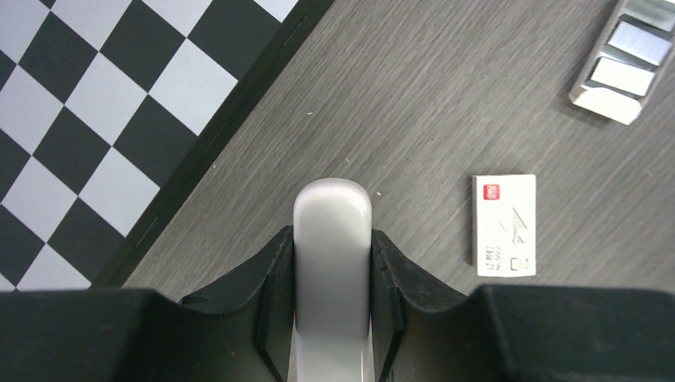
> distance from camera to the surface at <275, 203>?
It's 21.3 cm away.
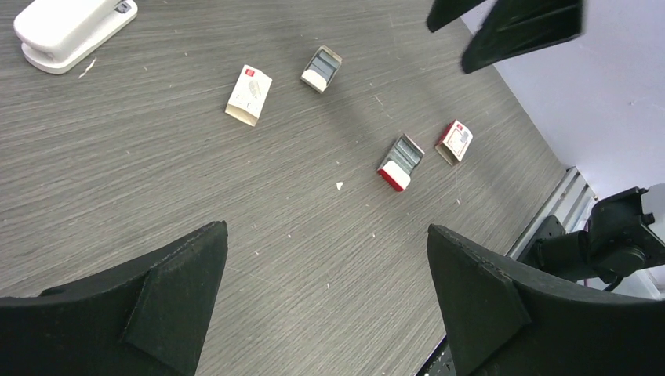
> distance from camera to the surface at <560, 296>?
It's 6.7 cm away.
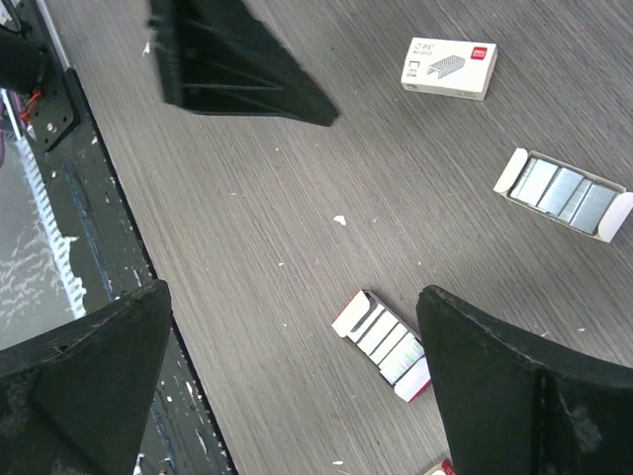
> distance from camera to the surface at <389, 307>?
It's 30.9 cm away.
